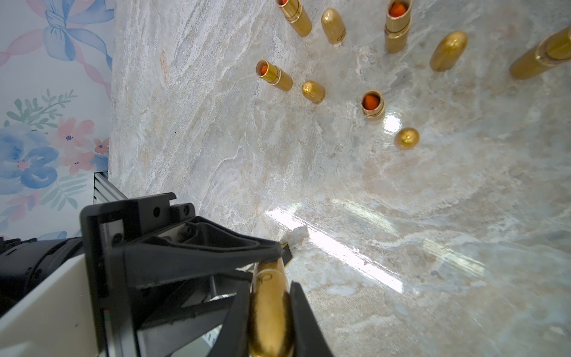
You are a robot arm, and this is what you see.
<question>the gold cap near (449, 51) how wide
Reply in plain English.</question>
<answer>I'd estimate 2.0 cm.</answer>
